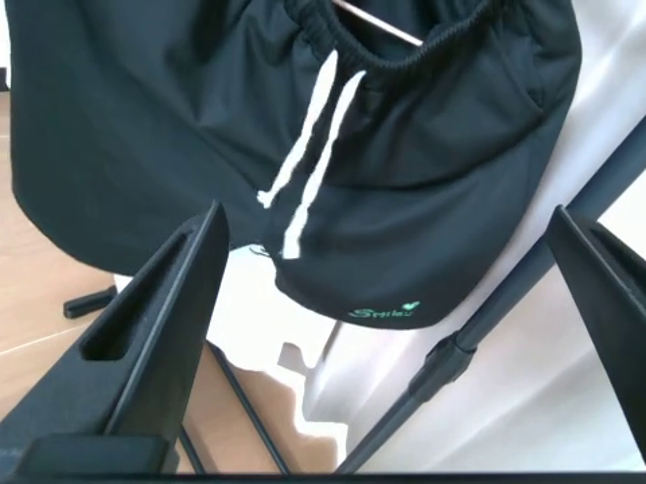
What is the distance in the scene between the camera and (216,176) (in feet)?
1.258

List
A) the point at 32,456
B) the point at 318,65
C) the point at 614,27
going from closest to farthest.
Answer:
the point at 32,456, the point at 318,65, the point at 614,27

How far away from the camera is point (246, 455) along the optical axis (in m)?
1.064

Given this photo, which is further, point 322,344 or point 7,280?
point 7,280

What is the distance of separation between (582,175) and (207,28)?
1.270 feet

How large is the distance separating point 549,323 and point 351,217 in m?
0.304

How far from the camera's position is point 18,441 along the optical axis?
7.5 cm

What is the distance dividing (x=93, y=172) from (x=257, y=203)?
144 mm

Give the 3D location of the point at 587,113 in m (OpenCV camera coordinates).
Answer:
(0.285, -0.139, 0.441)

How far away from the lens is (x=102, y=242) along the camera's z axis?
1.504ft

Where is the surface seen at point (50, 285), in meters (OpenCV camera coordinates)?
(-0.747, 0.121, 1.240)

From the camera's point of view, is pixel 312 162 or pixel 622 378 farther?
pixel 312 162

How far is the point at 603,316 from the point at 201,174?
13.18 inches

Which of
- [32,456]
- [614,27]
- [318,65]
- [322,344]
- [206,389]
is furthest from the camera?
[206,389]

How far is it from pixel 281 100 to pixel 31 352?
1094 millimetres

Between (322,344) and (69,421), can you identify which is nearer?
(69,421)

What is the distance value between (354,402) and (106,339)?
3.347ft

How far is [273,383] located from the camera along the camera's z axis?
1.205 metres

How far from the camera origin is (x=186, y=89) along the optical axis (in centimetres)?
32.1

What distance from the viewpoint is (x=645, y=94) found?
1.242 feet

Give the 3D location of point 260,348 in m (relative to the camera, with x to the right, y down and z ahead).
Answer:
(-0.115, 0.200, 0.815)

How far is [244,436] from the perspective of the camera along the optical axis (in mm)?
1091

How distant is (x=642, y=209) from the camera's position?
1.250ft
